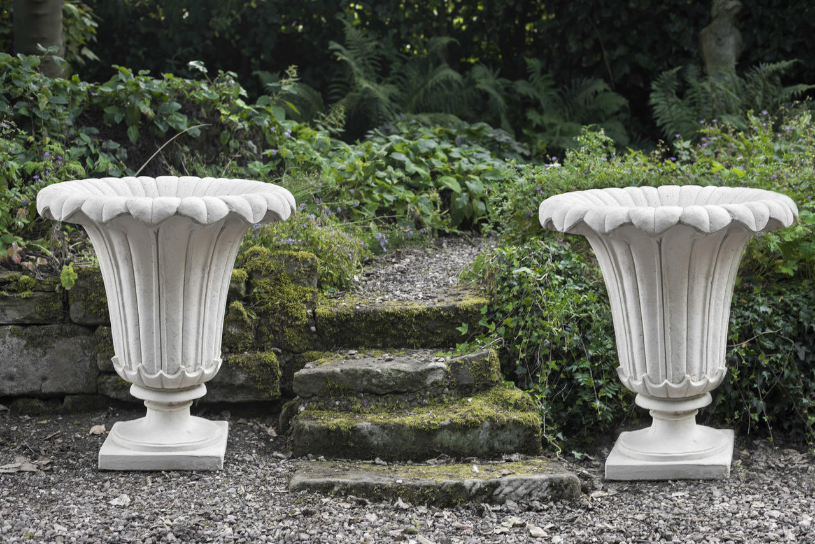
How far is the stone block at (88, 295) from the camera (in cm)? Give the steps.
Endpoints: (84, 267), (90, 325)
Real size ≈ 28.0 cm
Size in pixels = √((90 - 84)² + (325 - 267)²) = 58 px
Focal length ≈ 810 px
Distance = focal length × real size / size in pixels = 810 × 28.0 / 58 = 391.0 cm
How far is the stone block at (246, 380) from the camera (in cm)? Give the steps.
Endpoints: (206, 383), (280, 380)
Real size ≈ 34.7 cm
Size in pixels = √((280 - 206)² + (383 - 380)²) = 74 px
Distance = focal length × real size / size in pixels = 810 × 34.7 / 74 = 379.8 cm
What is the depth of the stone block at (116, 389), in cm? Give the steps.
Endpoints: (97, 386), (141, 400)
Real size ≈ 21.9 cm
Size in pixels = √((141 - 97)² + (400 - 386)²) = 46 px
Distance = focal length × real size / size in pixels = 810 × 21.9 / 46 = 385.6 cm
